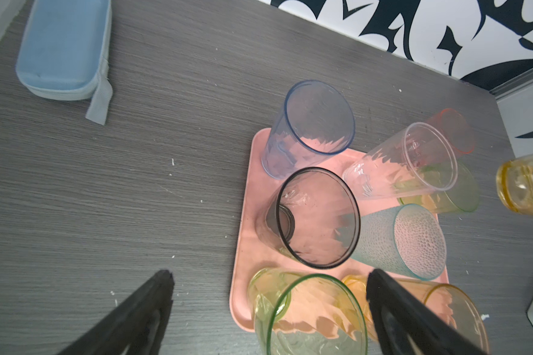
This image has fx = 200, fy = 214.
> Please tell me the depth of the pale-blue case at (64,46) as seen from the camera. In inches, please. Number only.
10.1
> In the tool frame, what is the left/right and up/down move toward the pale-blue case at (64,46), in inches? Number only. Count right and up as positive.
-10.0, 3.9
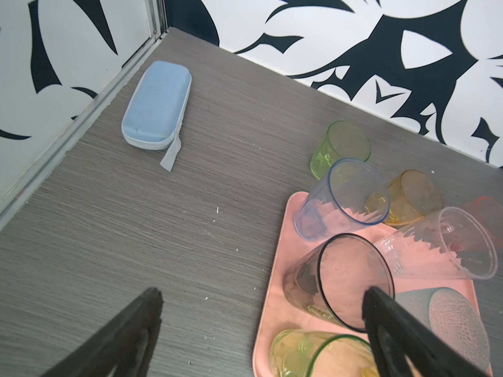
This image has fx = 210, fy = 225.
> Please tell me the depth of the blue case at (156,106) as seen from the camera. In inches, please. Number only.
13.9
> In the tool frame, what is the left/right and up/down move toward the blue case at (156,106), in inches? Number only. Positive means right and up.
-6.8, 1.3
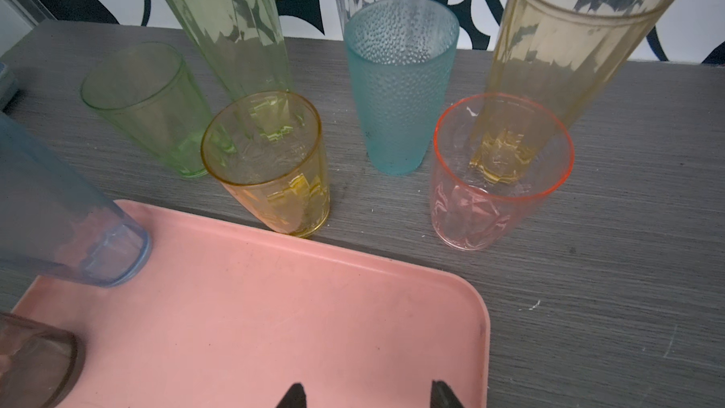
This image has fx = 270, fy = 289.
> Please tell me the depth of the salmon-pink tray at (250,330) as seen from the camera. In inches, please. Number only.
8.5
